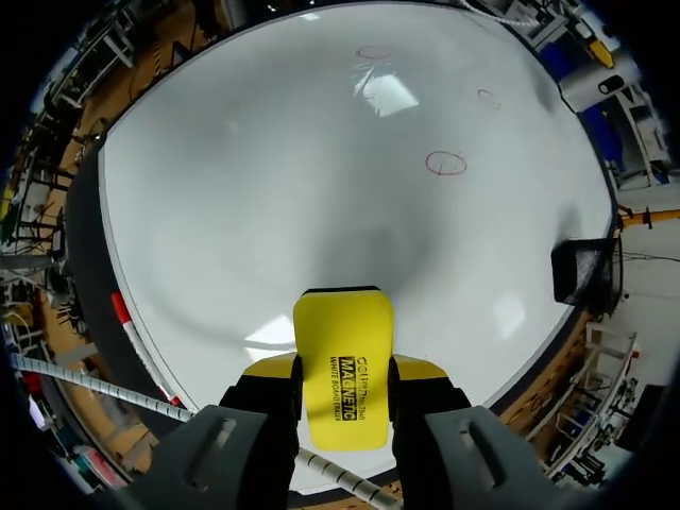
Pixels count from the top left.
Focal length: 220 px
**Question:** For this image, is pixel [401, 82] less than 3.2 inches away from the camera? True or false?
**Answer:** False

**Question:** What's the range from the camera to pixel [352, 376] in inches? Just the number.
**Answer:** 3.7

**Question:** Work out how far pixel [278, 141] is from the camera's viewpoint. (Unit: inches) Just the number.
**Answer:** 6.6

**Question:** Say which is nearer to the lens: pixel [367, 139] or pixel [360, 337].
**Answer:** pixel [360, 337]

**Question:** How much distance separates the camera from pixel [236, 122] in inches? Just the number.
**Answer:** 6.4

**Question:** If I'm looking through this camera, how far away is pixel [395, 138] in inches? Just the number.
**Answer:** 6.9

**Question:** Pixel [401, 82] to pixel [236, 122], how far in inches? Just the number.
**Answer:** 6.8

